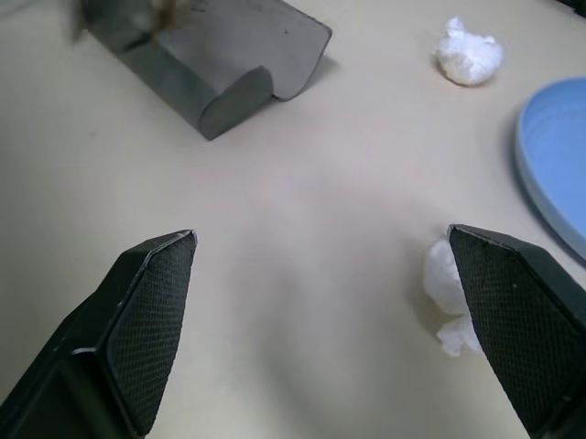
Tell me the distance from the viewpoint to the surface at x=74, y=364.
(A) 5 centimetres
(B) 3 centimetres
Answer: A
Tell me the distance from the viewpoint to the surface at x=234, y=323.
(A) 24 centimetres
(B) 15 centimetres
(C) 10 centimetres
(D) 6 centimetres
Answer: B
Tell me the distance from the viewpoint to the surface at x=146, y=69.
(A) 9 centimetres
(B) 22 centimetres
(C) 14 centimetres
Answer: B
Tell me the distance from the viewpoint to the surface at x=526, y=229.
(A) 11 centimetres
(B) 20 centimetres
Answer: B
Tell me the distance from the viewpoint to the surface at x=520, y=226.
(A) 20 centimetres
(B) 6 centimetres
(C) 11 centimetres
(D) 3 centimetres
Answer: A
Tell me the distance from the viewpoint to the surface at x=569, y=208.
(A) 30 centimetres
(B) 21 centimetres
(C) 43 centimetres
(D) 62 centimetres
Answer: B
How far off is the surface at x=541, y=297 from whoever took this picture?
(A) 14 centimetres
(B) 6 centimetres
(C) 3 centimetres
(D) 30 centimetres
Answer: B
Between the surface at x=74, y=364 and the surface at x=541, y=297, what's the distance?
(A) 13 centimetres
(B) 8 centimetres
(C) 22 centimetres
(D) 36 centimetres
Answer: B
